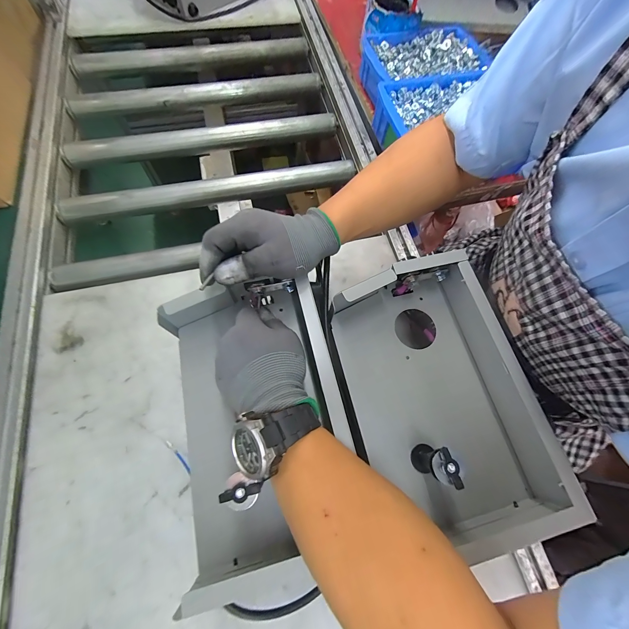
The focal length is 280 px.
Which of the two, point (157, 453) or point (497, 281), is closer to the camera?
point (497, 281)

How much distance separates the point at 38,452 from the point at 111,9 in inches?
41.64

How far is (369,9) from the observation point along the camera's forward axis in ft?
2.01

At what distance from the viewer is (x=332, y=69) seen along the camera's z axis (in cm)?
69.2

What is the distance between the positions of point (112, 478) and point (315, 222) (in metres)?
0.42

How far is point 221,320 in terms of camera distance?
0.35 m

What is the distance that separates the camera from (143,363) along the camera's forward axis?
1.378 ft

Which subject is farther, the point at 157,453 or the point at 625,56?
the point at 157,453

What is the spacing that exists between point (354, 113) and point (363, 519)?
75.2 centimetres

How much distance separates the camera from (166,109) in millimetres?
673

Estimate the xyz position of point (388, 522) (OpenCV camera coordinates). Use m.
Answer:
(0.049, 0.138, 0.183)

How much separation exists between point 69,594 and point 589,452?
0.67 metres

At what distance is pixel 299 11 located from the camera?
79.1 centimetres

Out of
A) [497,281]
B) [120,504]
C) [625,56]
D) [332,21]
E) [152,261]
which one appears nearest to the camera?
[625,56]

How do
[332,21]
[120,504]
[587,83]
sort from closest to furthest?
[587,83] → [120,504] → [332,21]

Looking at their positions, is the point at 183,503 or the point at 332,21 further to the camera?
the point at 332,21

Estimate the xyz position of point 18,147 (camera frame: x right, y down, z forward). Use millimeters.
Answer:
(-560, -316, 525)

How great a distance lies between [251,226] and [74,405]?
0.37 meters

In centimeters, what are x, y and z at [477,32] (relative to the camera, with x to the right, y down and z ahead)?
(38.7, -66.9, 66.0)

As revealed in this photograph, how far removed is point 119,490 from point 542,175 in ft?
1.90

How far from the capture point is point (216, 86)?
0.66m

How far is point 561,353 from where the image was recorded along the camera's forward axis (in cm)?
23.7

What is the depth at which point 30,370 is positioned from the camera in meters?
0.41
